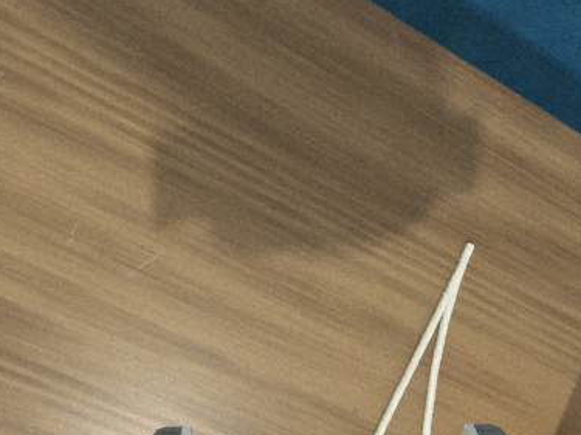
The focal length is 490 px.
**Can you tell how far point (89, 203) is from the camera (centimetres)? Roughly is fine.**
20

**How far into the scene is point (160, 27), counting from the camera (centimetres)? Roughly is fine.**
21

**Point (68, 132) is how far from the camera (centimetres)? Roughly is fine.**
20

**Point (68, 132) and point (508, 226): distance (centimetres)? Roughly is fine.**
20

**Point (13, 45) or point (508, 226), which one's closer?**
point (13, 45)

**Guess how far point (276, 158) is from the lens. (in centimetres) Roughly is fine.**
21

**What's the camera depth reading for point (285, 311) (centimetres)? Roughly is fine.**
21

